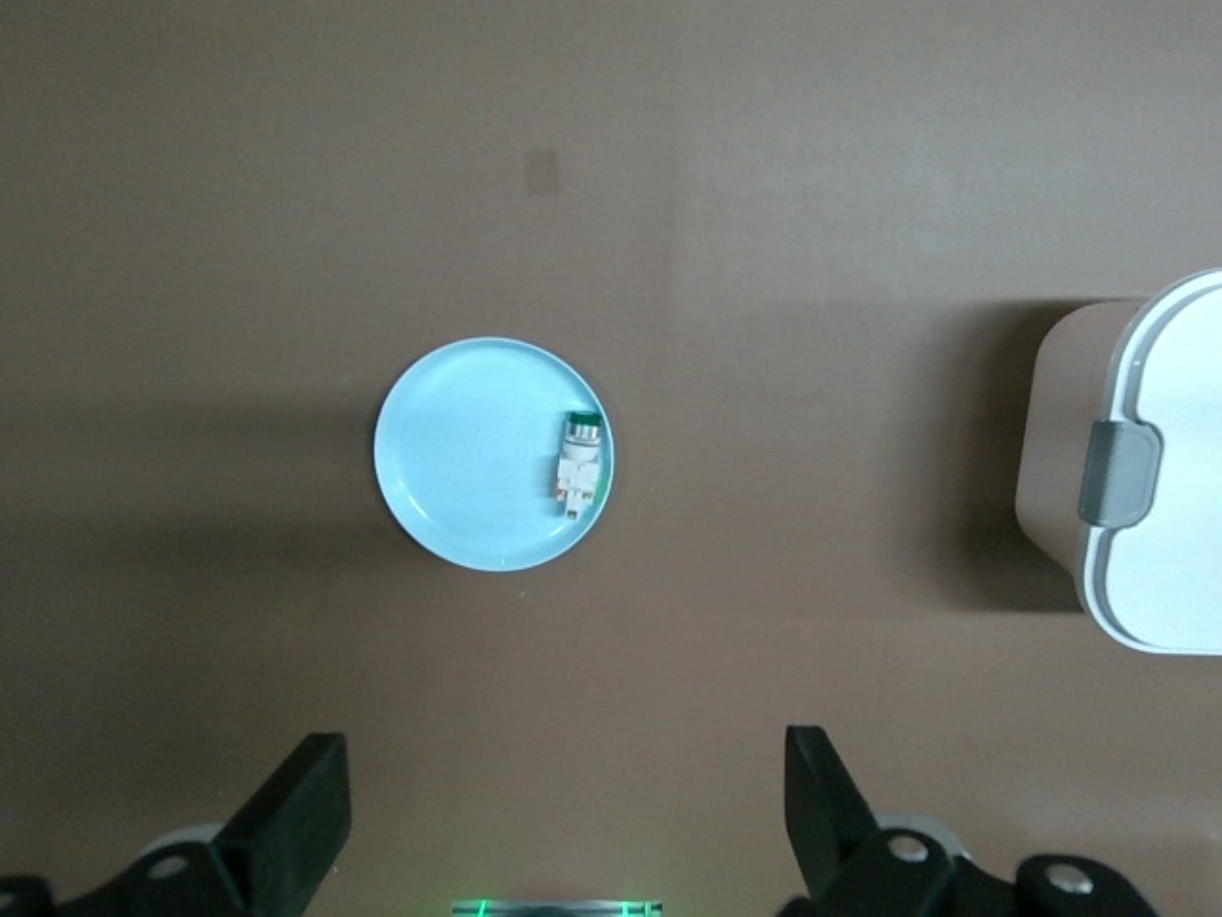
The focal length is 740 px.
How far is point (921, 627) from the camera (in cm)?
62.6
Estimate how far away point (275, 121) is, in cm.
52.8
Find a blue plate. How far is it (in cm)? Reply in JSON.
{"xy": [459, 461], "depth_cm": 58.6}
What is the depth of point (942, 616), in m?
0.624
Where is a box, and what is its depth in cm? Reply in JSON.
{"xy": [1165, 480], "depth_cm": 43.9}
